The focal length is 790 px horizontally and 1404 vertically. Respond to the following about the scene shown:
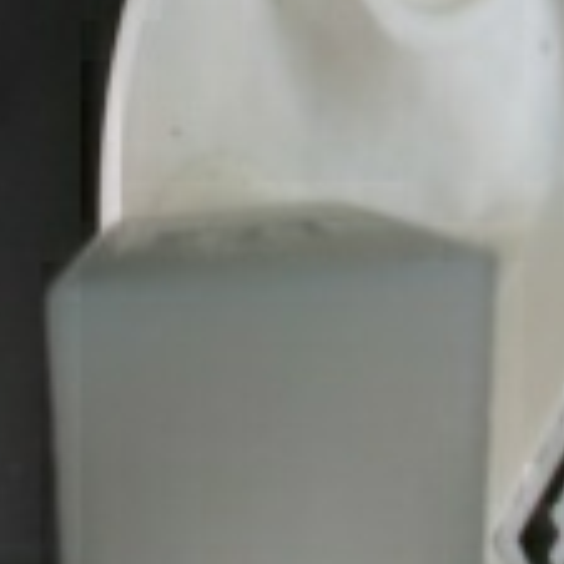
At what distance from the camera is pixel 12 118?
0.498 ft

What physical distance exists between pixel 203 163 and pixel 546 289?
0.200 feet

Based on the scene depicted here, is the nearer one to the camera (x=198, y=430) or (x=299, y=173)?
(x=198, y=430)

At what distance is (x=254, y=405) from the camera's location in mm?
71

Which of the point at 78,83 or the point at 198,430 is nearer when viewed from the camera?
the point at 198,430

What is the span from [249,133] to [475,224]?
0.146ft

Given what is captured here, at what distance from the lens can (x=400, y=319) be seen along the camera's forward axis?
71 millimetres

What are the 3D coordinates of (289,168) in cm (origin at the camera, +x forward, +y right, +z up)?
(15.1, 0.1, 1.2)

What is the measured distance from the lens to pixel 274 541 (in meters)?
0.073

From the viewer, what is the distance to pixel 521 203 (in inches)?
6.09

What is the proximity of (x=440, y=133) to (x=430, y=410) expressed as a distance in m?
0.084

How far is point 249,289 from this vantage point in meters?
0.069

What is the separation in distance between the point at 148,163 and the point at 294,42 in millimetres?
30

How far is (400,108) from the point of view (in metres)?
0.151

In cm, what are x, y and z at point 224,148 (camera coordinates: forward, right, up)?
(15.0, -1.1, 1.4)

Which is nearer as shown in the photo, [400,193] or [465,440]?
[465,440]

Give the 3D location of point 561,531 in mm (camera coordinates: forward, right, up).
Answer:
(115, 38, -19)

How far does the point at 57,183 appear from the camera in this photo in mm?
155

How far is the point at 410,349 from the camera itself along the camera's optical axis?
0.072 metres

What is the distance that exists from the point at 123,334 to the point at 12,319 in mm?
99
